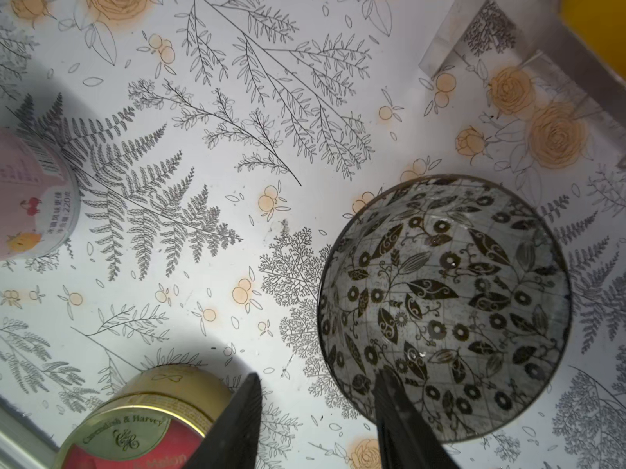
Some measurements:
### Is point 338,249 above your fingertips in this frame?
yes

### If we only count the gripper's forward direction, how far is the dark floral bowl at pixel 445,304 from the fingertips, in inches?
3 inches

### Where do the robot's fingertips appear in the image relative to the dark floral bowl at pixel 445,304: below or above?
below

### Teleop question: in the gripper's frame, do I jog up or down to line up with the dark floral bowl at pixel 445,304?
down

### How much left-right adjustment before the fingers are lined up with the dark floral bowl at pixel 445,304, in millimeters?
right by 80 millimeters

